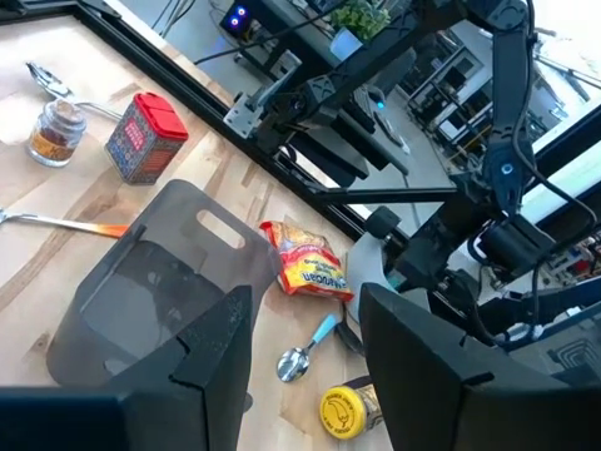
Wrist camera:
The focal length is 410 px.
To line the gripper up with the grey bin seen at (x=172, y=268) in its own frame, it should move 11 cm to the left and 13 cm down.
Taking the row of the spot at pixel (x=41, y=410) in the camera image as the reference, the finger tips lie above it.
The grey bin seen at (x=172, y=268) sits 33 cm from the gripper's fingertips.
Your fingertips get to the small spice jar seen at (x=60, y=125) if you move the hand 21 cm to the left, 2 cm up and 29 cm forward.
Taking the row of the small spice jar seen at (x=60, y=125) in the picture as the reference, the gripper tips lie below it.
